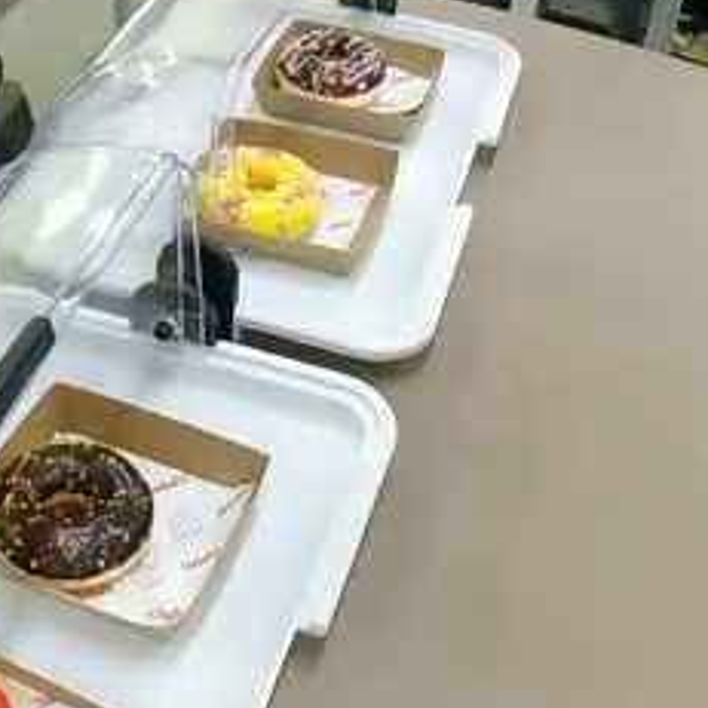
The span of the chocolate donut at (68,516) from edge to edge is 92 mm.
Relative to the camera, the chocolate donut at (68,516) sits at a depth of 606 mm.
